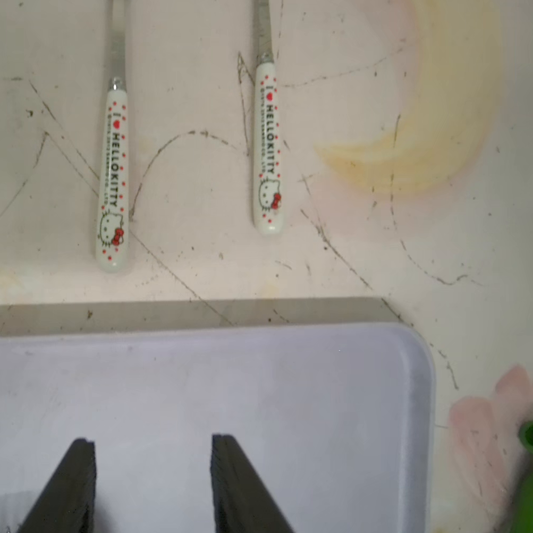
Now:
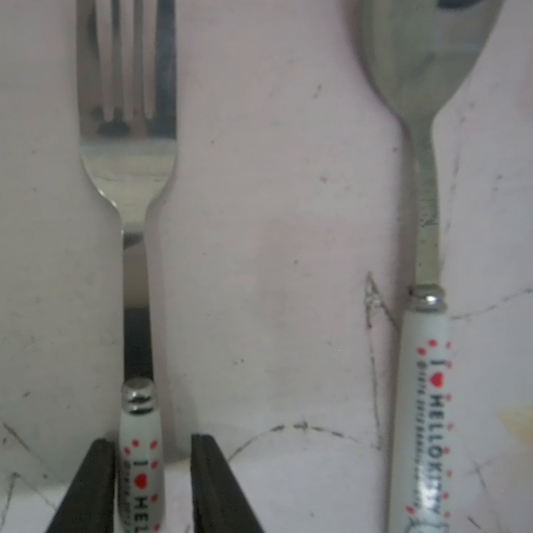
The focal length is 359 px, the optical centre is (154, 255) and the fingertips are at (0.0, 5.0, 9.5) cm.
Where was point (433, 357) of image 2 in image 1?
[267, 85]
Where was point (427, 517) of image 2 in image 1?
[268, 176]
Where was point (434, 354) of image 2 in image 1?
[267, 83]
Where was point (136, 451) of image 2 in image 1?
[114, 108]
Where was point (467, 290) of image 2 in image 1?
[291, 71]
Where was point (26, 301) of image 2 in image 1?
[60, 34]
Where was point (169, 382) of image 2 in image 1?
[133, 94]
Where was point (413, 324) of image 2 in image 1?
[258, 72]
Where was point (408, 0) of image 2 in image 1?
out of view
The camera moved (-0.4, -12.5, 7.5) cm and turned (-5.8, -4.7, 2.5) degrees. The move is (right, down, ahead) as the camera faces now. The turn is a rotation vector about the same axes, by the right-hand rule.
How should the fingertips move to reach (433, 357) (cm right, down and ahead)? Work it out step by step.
In image 1: (267, 85)
Lens distortion: small, but non-square pixels can throw off triangulation
Depth by eye ≈ 9.3 cm
Right of the camera = (x - centre x) · depth / focal length = (433 - 154) · 9.3 / 359 = 7.2 cm
Down from the camera = (y - centre y) · depth / focal length = (357 - 255) · 9.3 / 359 = 2.6 cm
From the fingertips = (right, down, depth) - fingertips = (7.2, 2.6, 9.3) - (0.0, 5.0, 9.5) = (7.2, -2.4, -0.2) cm
Between the fingers? no
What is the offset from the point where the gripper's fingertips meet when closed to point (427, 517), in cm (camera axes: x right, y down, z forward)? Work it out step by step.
In image 1: (268, 176)
Lens distortion: small
Corrected for the turn = (268, 176) rotated by (5.8, 4.7, -2.5) degrees = (301, 128)
Disparity in y = 128 - 517 = -389 px
Pixels from centre = 128 - 255 = -127 px
Depth = (focal length · move down - pixels from centre · move ahead) / disparity = (359 · (-12.5) - (-127) · 7.5) / (-389) = (-4487.5 - (-952.5)) / (-389) = -3535 / (-389) = 9.1 cm
Right of the camera ≈ 6.9 cm
Down from the camera ≈ 6.2 cm
From the fingertips = (right, down, depth) - fingertips = (6.9, 6.2, 9.1) - (0.0, 5.0, 9.5) = (6.9, 1.2, -0.4) cm
Between the fingers? no
